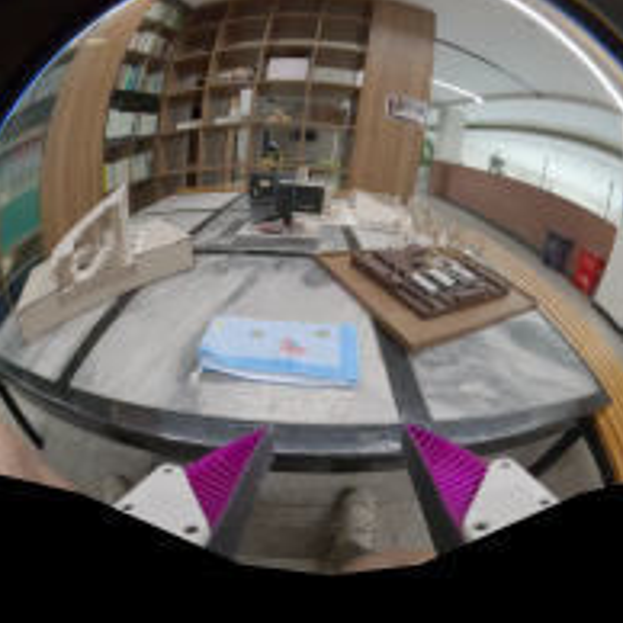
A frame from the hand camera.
### I'd like the distance from the camera to the counter near (133, 332). Report lengths in m. No need to be exact. Number only.
0.5

### Tell me if the point at (444, 168) is farther away than the point at (492, 210).
Yep

### Identify the one closer to the camera: the point at (447, 181) or the point at (515, 396).
point at (515, 396)

### Give me the range from the camera to the point at (547, 300). Report lengths in m. No need to be exact. Number only.
0.9

### How much farther away does the point at (325, 104) sit than the point at (447, 319) (m)? No need to be exact. Number only.
2.4

### Work out how far the counter near (133, 332) is from the point at (492, 210). Report lengths in m. No need to be exact. Number only.
5.9

